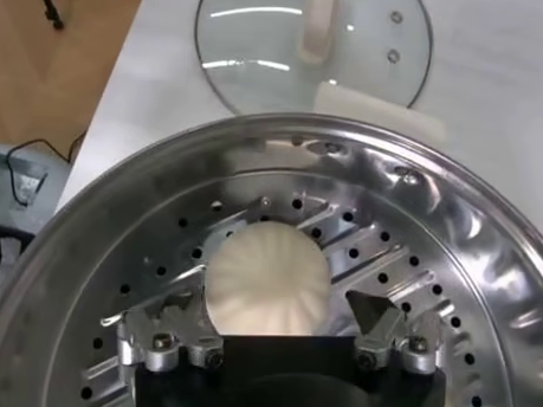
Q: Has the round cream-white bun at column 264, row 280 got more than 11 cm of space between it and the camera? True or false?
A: True.
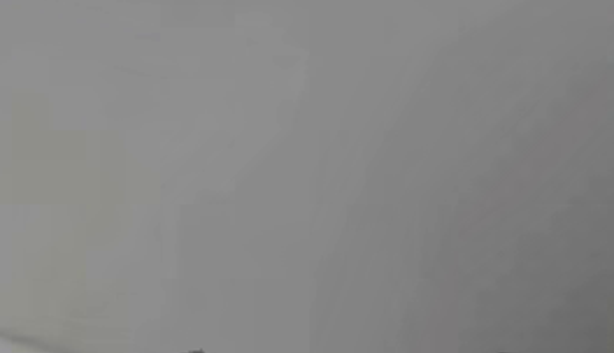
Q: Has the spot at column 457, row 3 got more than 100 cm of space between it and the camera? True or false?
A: False.
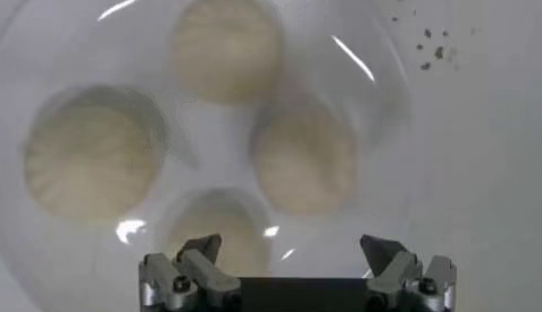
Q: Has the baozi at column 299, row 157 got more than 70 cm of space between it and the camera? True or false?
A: False.
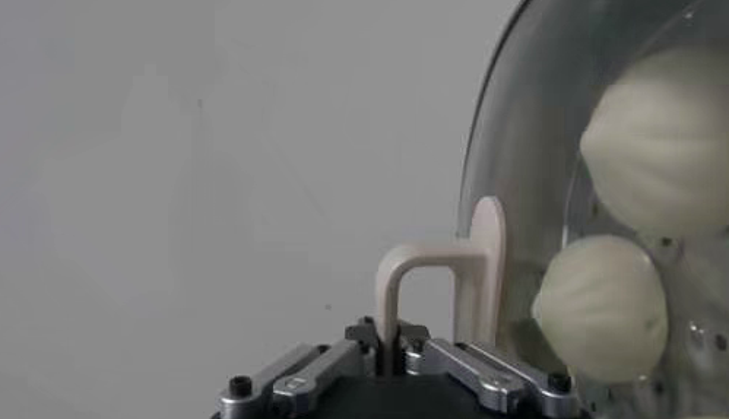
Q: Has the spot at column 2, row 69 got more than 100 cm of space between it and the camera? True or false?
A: False.
